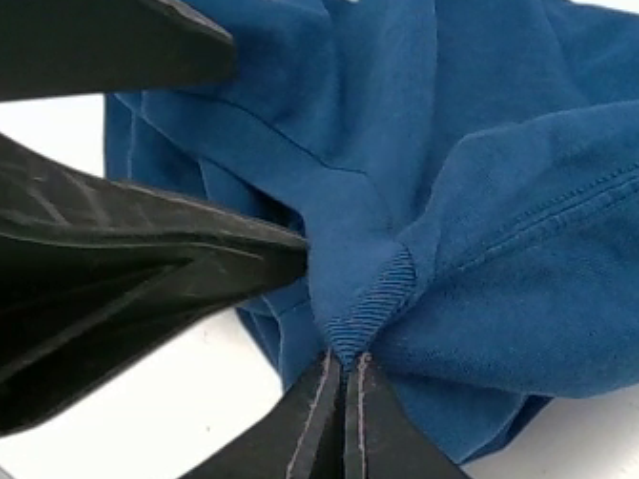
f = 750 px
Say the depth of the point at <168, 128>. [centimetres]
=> Around 26.6 centimetres.
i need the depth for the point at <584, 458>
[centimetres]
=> Around 25.6 centimetres.
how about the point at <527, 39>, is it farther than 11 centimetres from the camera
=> Yes.
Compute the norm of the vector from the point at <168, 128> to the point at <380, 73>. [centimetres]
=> Around 7.6 centimetres.
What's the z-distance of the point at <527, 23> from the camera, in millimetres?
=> Around 273 millimetres.
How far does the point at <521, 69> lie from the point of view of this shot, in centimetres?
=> Around 26.5 centimetres.
